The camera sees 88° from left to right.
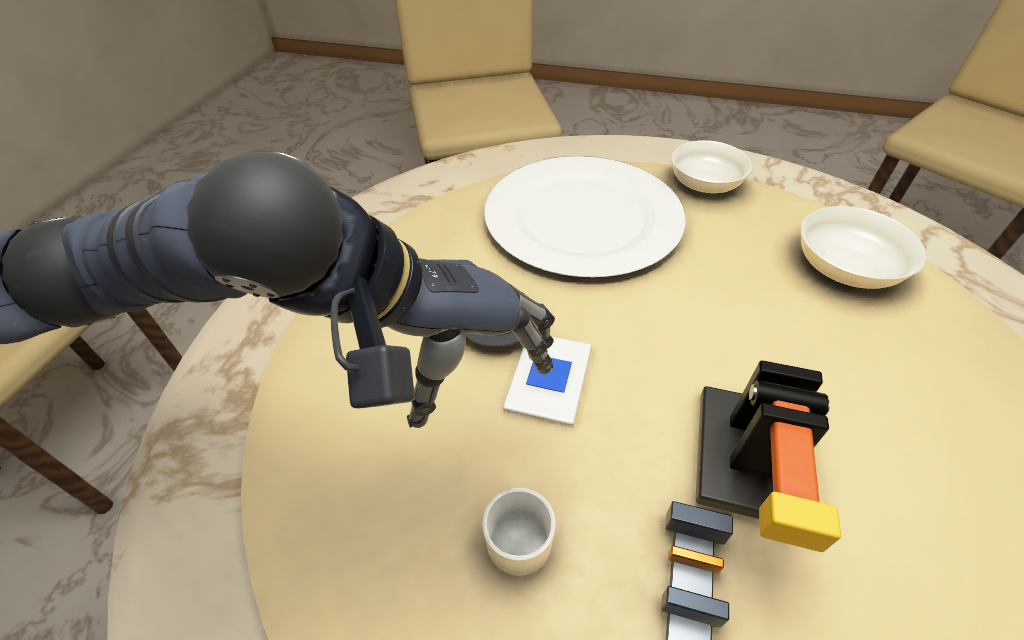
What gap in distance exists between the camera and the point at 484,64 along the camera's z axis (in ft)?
6.239

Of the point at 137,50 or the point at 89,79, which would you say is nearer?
the point at 89,79

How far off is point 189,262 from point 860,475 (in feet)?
2.215

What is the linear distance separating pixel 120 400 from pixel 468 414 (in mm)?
1497

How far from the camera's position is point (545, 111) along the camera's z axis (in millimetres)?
1760

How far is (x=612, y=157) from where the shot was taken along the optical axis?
1.082 metres

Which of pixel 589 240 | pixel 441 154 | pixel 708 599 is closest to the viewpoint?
pixel 708 599

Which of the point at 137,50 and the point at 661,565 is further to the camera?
the point at 137,50

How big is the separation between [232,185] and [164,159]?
2.870 m

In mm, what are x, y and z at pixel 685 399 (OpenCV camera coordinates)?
(218, 100, 670)

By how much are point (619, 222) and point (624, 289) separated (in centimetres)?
15.8

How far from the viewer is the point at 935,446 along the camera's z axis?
62.2 centimetres

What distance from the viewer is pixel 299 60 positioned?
3.325 m

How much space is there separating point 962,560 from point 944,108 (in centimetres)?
178.9

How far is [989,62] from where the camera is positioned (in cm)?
168.2

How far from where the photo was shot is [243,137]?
2691mm

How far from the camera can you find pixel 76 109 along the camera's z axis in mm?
2326

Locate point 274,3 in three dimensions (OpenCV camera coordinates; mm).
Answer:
(-1431, -1907, 3220)

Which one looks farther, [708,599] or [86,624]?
[86,624]

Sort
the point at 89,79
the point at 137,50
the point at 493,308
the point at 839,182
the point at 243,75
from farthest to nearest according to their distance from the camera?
the point at 243,75, the point at 137,50, the point at 89,79, the point at 839,182, the point at 493,308

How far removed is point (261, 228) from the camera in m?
0.243

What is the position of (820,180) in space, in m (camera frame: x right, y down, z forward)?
(0.587, -0.265, 1.017)

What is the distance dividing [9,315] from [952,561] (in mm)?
882
